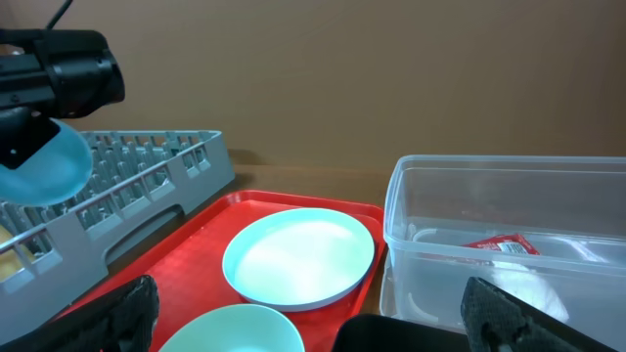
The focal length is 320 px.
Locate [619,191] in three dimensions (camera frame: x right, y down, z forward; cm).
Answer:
(32.4, 1.7, 33.0)

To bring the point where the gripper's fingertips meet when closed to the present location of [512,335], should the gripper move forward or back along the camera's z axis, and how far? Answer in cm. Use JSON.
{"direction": "back", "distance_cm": 2.2}

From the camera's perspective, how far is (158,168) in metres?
0.481

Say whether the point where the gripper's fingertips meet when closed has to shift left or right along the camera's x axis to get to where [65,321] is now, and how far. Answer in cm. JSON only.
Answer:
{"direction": "left", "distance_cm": 5.0}

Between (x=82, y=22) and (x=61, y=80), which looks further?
(x=82, y=22)

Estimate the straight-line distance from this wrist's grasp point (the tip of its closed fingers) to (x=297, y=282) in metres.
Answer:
0.278

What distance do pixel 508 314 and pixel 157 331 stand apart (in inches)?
13.55

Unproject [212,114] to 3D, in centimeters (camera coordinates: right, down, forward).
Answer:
(-21.6, -13.3, 70.3)

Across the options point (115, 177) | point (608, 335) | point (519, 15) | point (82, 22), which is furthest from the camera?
point (82, 22)

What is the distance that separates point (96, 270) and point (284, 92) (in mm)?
422

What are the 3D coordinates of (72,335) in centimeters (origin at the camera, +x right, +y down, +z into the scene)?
(-4.7, 3.2, 6.2)

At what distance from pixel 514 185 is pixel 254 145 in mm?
495

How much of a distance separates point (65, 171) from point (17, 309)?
0.161 meters

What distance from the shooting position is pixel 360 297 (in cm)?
31.9

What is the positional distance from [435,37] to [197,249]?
1.576 feet

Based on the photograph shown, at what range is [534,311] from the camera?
70 millimetres

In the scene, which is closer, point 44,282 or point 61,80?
point 61,80

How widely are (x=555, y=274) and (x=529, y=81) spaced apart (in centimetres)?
37.5

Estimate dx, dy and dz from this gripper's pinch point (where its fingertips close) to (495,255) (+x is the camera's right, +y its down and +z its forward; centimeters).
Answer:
(13.1, 2.2, 12.8)

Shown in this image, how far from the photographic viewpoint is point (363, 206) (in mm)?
473

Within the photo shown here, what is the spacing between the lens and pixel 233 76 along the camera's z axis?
2.116 ft

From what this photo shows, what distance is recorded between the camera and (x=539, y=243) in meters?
0.364

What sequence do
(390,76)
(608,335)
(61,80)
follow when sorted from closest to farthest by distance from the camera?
(608,335) < (61,80) < (390,76)

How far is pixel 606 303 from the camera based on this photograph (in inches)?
8.26

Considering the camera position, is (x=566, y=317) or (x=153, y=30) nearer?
(x=566, y=317)

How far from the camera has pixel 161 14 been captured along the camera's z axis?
25.23 inches

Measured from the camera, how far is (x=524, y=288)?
227 mm
